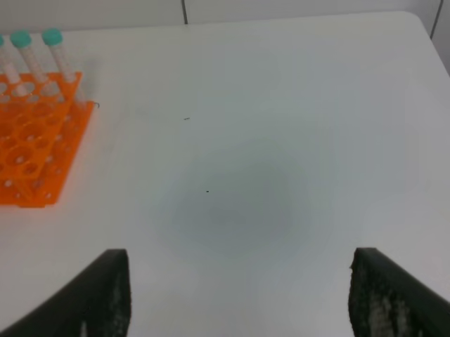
right of the claw: the rack at (35, 155)? Return a boolean.
False
What's the approach distance from the fingertips to the rack at (35, 155)? Tell me briefly.
Something like 0.317 metres.
